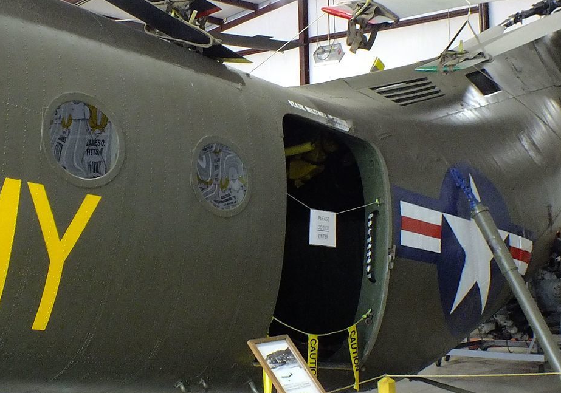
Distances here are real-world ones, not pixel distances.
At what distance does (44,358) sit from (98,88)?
1393 mm

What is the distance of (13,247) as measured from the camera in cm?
385

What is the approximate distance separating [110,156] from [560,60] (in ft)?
28.7

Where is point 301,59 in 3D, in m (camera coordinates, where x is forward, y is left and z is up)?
(29.27, -0.71, 4.66)

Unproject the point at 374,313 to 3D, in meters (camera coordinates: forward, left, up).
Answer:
(6.63, -0.69, -0.86)

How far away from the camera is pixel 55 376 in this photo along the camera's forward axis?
172 inches

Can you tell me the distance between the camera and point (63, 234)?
408 centimetres

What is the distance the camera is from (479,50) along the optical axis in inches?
332

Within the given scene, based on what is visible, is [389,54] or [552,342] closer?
[552,342]

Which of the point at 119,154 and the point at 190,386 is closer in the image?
the point at 119,154

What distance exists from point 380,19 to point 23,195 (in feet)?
17.6

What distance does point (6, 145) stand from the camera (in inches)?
151

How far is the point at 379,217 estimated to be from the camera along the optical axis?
6749 millimetres

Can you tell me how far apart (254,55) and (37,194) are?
26420 millimetres

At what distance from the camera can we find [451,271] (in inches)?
292

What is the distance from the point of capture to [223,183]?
5.13 metres

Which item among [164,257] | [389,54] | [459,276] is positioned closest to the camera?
[164,257]

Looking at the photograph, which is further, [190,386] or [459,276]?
[459,276]

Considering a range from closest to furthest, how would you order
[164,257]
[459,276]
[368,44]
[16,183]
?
[16,183] → [164,257] → [459,276] → [368,44]

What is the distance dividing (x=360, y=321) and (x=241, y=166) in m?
2.02

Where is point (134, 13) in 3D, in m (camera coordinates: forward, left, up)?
(4.95, 0.86, 1.08)

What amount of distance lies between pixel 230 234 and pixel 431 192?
8.83 ft

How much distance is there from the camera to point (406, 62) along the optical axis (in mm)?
29856
